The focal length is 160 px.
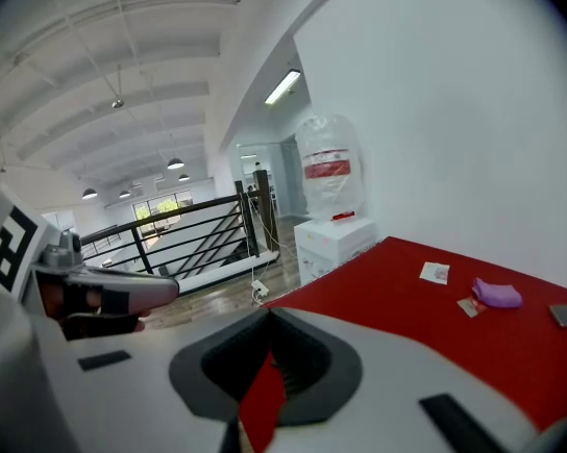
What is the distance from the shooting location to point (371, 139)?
25.17 inches

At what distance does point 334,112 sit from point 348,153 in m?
0.385

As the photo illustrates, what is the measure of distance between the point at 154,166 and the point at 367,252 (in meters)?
6.275

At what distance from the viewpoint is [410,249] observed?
548 millimetres

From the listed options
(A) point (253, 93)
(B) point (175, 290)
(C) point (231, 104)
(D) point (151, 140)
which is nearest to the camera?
(B) point (175, 290)

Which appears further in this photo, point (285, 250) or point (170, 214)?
point (285, 250)

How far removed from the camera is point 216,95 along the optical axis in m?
2.411

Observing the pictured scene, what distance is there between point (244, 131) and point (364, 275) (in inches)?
183.36

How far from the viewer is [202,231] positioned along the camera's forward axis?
8.057 ft

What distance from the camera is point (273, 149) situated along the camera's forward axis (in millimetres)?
4811

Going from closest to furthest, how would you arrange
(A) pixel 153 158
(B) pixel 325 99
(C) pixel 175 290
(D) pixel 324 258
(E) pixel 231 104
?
(C) pixel 175 290 → (D) pixel 324 258 → (B) pixel 325 99 → (E) pixel 231 104 → (A) pixel 153 158

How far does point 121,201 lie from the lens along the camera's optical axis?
151.77 inches

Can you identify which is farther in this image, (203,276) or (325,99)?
(203,276)

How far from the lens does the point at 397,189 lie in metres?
0.607

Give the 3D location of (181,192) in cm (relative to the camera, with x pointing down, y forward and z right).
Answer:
(-115.8, 448.3, -330.2)

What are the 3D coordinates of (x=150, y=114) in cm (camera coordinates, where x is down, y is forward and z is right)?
(-287.3, 264.0, -322.2)

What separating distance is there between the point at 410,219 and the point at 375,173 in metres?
0.257

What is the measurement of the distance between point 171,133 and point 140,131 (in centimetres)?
97.9

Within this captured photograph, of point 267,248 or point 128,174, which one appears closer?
point 267,248

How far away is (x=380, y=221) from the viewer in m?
0.717

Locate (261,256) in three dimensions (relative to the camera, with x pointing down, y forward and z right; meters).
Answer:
(0.451, 2.293, -0.330)

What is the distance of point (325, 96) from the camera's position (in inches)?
29.94

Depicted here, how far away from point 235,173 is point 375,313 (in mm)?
4256
